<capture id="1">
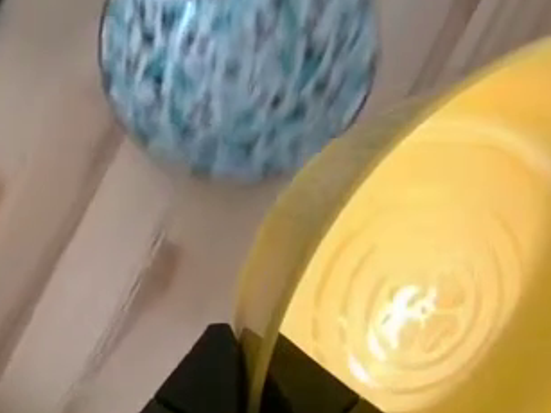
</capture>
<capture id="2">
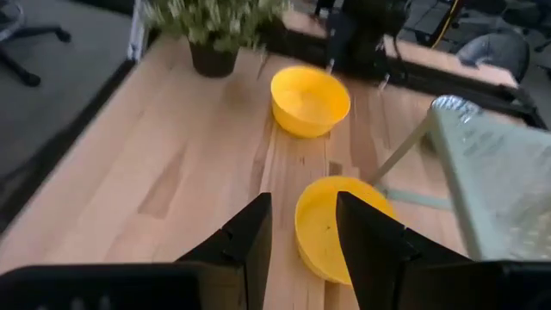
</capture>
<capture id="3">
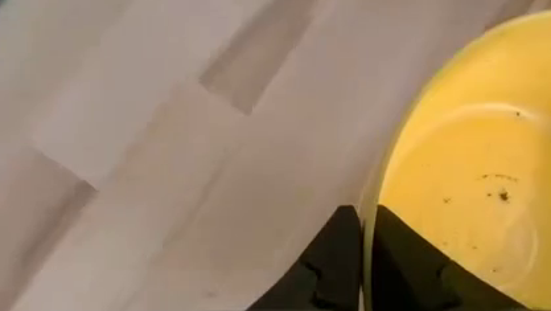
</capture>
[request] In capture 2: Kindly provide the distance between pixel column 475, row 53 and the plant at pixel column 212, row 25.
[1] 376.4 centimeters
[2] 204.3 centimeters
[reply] [2] 204.3 centimeters
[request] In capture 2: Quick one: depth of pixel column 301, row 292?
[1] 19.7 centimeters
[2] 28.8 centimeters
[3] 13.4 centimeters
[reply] [2] 28.8 centimeters
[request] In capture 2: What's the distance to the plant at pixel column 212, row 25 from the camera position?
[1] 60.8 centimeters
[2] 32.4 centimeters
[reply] [2] 32.4 centimeters
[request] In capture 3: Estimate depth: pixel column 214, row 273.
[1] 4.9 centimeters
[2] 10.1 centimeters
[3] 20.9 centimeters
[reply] [3] 20.9 centimeters
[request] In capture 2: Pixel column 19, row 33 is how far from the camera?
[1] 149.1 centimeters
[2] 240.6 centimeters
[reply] [1] 149.1 centimeters
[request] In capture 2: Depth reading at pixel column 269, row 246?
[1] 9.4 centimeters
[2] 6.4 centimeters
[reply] [1] 9.4 centimeters
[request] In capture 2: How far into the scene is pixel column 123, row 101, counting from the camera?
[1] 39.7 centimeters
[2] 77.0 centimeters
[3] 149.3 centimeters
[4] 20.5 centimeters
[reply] [1] 39.7 centimeters
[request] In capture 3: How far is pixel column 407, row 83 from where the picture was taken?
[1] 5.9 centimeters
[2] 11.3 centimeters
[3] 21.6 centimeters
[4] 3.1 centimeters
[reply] [3] 21.6 centimeters
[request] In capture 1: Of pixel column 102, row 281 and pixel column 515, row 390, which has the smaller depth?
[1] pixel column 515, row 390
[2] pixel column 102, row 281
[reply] [1] pixel column 515, row 390
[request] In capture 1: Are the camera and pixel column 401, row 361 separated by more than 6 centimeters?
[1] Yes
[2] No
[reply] [1] Yes
